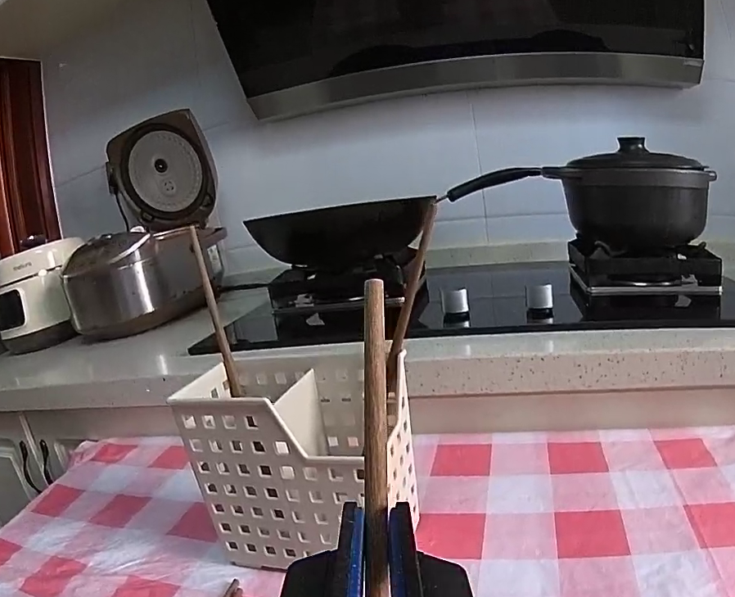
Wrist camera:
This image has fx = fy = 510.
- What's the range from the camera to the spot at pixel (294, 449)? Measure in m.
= 0.296
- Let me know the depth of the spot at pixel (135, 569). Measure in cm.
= 34.9
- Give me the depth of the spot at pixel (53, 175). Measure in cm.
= 127.0
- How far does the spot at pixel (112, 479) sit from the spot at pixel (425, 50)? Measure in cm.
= 85.4
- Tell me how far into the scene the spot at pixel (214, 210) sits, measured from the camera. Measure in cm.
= 116.7
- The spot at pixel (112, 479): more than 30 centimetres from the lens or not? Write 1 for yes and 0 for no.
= 1
